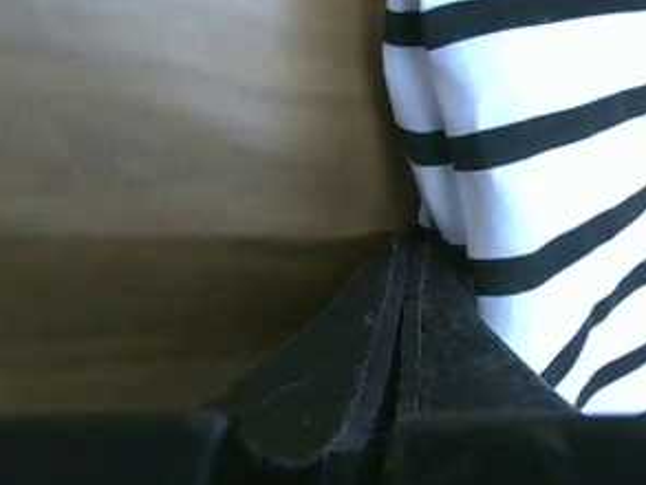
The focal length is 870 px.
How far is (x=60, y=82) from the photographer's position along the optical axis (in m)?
0.110

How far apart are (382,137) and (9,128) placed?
58 mm

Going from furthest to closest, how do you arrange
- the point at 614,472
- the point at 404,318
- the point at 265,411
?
the point at 404,318 → the point at 265,411 → the point at 614,472

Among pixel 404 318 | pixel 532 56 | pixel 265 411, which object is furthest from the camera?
pixel 532 56

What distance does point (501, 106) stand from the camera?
0.128 m

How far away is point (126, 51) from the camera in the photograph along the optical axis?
0.113 meters

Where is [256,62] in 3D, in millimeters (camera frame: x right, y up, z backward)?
(-9, 26, -125)

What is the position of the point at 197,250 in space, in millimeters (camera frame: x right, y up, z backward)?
(-18, -1, -130)

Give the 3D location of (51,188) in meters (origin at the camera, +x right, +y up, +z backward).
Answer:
(-0.034, 0.007, -0.115)

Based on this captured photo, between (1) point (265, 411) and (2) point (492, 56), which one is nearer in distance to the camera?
(1) point (265, 411)

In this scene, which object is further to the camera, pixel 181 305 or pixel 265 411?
pixel 181 305

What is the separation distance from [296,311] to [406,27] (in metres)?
0.050

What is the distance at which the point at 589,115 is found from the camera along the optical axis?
0.140 meters

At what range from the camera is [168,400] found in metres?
0.136

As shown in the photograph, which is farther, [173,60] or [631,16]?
[631,16]

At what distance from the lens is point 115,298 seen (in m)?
0.125

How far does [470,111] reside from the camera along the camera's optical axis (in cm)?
12.6

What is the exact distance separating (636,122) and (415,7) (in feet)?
0.171

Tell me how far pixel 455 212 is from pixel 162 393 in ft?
0.173

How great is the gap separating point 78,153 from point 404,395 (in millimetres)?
56

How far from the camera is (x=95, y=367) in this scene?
127 millimetres

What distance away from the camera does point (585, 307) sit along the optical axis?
153 mm

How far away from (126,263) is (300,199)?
0.094 feet
